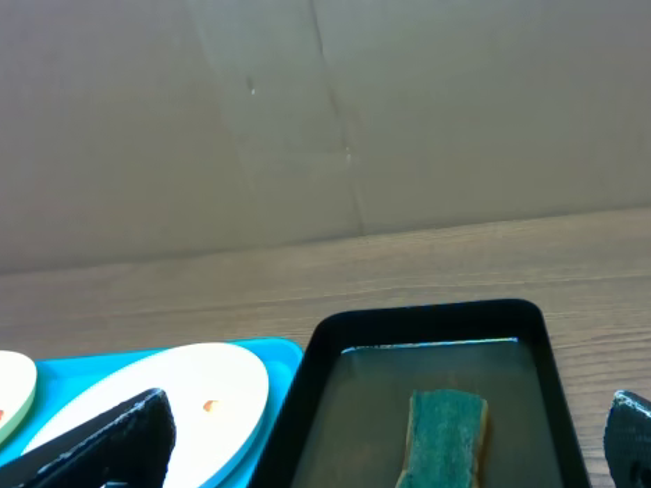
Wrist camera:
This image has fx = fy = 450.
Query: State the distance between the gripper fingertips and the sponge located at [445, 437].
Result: Roughly 0.202 m.
